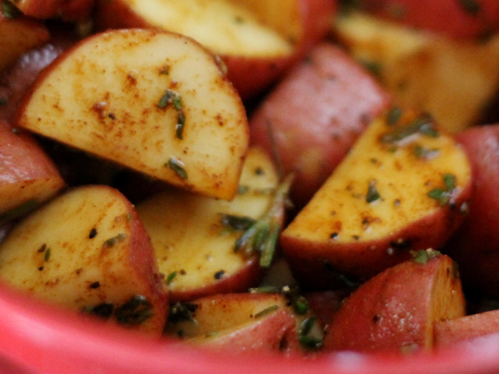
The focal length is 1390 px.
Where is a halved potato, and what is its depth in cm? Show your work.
Position in the image: (144, 107)
Edges: (42, 75), (247, 143)
Apparent span = sqrt((247 - 42)^2 + (143 - 75)^2) = 216 px
True span ≈ 4.4 cm
Depth = focal length * true span / apparent span = 1390 * 4.4 / 216 = 28.3 cm
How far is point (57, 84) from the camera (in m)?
0.281
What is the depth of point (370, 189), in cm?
29.8
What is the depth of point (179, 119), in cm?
28.4
